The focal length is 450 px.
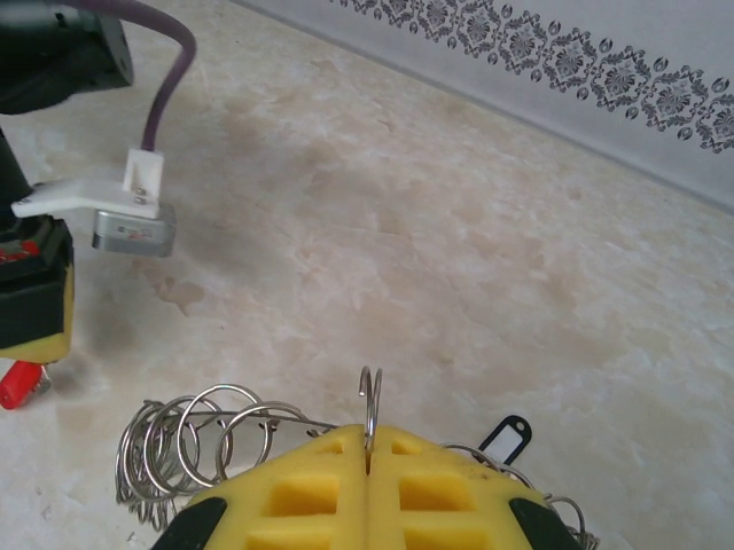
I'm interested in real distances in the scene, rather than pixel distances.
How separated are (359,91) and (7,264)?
0.46 m

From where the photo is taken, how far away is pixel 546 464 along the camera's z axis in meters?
0.30

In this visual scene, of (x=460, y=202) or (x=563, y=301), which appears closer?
(x=563, y=301)

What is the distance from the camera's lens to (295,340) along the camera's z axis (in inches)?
13.72

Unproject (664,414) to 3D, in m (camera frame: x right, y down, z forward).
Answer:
(0.222, 0.100, 0.333)

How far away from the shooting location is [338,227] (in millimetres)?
426

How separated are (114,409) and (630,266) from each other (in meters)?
0.45

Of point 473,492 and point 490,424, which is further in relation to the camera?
point 490,424

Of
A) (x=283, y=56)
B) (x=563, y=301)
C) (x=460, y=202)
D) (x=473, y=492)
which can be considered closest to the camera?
(x=473, y=492)

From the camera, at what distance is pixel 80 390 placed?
1.024 feet

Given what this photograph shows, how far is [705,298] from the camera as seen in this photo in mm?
405

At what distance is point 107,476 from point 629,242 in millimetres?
480

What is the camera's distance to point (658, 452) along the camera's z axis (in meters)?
0.32

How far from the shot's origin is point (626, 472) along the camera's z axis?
305 mm

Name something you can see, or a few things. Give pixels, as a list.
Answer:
- large grey metal keyring (188, 441)

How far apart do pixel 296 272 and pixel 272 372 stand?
96mm

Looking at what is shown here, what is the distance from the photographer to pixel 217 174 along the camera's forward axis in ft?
1.51

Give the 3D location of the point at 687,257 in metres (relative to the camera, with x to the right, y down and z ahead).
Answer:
(0.313, -0.022, 0.436)
